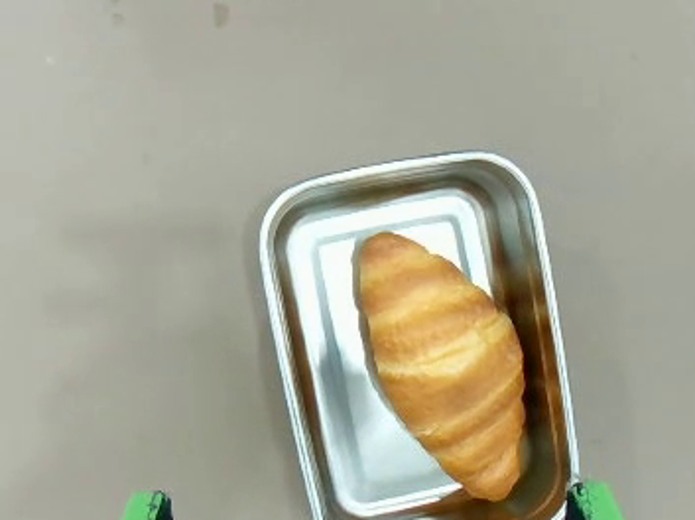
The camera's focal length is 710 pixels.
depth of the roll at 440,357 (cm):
31.8
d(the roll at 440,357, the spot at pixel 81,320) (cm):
18.4
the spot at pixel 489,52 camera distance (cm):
37.0
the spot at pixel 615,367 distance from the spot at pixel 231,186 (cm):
23.1
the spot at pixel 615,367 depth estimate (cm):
37.8
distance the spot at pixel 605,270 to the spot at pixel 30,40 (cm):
33.7
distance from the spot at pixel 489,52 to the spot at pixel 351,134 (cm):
8.8
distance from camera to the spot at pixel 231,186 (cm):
35.9
